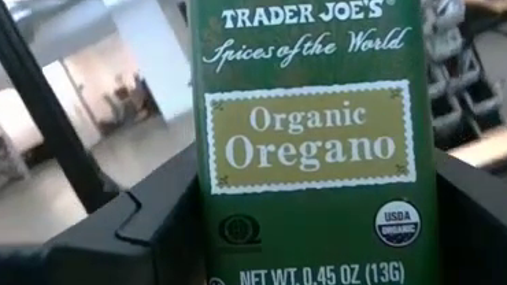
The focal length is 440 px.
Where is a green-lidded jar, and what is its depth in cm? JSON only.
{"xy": [314, 125], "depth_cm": 7.3}
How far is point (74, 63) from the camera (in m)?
4.484
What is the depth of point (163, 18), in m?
4.628
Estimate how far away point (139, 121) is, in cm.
458.8
